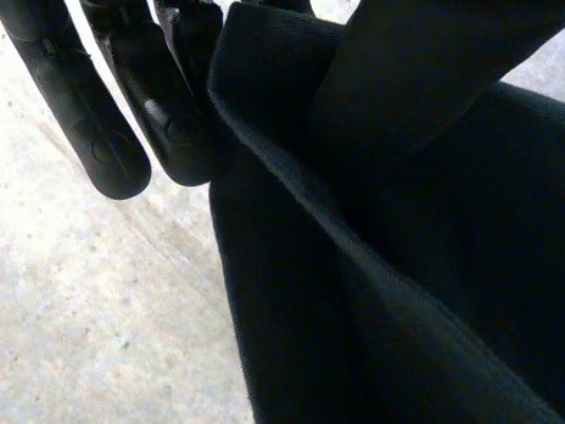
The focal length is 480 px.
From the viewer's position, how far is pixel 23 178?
72.2cm

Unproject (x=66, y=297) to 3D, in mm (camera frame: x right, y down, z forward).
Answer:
(-313, 125, 676)

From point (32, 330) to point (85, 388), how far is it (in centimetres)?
11.1

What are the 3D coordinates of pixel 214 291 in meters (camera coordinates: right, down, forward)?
(-0.102, 0.119, 0.715)

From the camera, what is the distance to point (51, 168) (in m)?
0.74

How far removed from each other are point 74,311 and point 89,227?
5.00 inches

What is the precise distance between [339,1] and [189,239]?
567 millimetres

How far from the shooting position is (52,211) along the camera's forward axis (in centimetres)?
71.3

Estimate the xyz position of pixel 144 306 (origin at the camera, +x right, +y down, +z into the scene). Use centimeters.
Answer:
(-20.2, 13.8, 69.1)

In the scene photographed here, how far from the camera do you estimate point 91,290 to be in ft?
2.25

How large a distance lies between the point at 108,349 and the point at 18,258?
0.628ft

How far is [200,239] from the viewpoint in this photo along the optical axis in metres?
0.74

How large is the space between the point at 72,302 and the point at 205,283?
0.19 m

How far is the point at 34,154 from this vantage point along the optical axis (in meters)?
0.74

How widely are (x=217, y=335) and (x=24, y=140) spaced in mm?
440

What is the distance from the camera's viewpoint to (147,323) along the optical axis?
2.244ft

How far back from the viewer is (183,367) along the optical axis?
2.207ft

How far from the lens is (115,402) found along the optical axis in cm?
64.3
